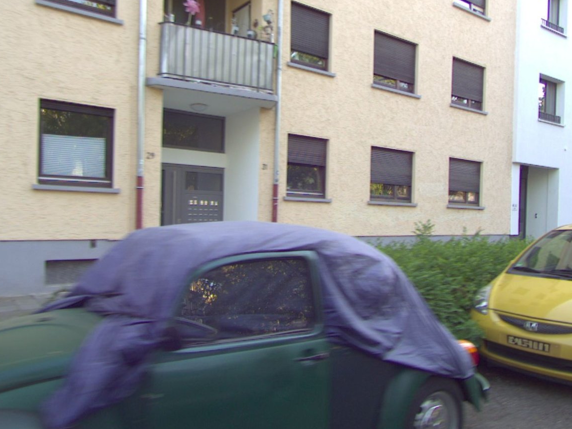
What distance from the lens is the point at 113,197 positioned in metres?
8.19

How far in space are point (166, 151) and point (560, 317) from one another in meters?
7.73

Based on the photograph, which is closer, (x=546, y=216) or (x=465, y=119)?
(x=465, y=119)

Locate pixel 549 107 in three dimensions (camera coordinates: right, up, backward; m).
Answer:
(9.34, 3.68, -18.20)

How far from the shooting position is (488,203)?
51.2 feet

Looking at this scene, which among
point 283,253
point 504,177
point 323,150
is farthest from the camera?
point 504,177

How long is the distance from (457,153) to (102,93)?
10257mm

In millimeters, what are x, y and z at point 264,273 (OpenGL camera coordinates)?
(-114, -287, -2473)

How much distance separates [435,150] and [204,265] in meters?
12.6

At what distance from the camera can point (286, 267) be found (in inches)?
99.6

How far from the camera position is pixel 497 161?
52.0 feet

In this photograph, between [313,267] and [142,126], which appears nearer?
[313,267]

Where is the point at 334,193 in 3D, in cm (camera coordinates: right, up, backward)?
(110, 47, -1143)

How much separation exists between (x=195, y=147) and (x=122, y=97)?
2.51 meters

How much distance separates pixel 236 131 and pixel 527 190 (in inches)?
503

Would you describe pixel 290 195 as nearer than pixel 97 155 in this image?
No

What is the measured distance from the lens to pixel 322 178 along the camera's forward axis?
11.3m

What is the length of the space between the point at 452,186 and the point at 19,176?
11.4m

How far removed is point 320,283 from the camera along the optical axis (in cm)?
258

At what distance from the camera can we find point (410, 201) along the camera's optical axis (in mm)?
13106

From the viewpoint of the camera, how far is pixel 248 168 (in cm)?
1018

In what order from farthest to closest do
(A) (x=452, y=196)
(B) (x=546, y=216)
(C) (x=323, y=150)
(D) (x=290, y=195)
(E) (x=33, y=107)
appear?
(B) (x=546, y=216), (A) (x=452, y=196), (C) (x=323, y=150), (D) (x=290, y=195), (E) (x=33, y=107)

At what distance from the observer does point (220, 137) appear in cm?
1094
